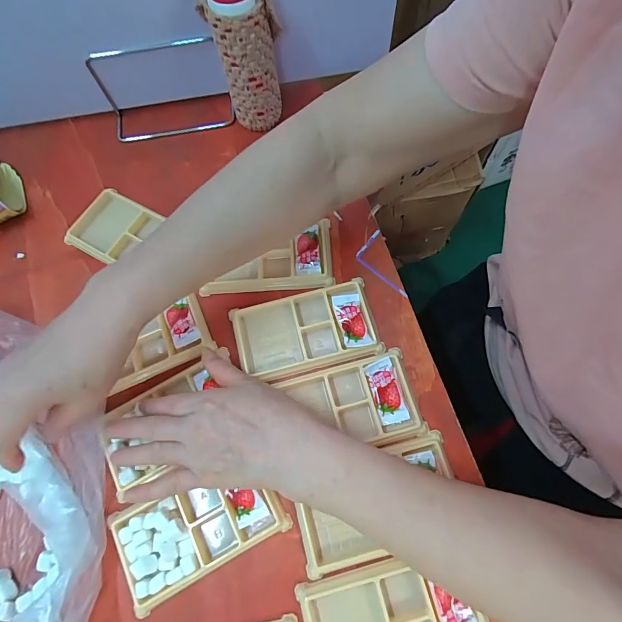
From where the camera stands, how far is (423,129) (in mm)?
246

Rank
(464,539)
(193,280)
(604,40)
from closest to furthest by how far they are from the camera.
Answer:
(604,40)
(464,539)
(193,280)

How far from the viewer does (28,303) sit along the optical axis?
15.85 inches

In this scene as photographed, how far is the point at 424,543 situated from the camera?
0.23m

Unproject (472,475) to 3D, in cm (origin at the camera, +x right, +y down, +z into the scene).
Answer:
(13.9, 14.2, 32.5)

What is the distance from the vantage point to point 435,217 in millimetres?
974

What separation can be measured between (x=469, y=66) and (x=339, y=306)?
8.52 inches

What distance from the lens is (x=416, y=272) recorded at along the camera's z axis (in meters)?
1.14

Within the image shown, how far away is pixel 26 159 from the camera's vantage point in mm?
466

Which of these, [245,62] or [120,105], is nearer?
[245,62]

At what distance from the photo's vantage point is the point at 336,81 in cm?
49.0

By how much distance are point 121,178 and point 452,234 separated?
949 millimetres

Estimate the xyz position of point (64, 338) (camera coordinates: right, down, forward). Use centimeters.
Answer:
(-16.6, 1.8, 25.5)

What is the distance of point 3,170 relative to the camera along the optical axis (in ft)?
1.49

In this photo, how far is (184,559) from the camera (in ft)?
1.00

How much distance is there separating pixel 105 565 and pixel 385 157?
0.40 m

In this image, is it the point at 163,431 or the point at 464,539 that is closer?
the point at 464,539

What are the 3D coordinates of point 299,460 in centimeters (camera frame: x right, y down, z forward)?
(-0.8, 10.7, 27.1)

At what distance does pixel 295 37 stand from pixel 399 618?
73.8 centimetres

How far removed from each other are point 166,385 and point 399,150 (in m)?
0.29

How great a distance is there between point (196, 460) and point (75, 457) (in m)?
0.12

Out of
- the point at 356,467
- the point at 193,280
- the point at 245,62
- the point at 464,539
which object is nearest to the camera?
the point at 464,539

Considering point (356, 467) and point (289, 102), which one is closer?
point (356, 467)
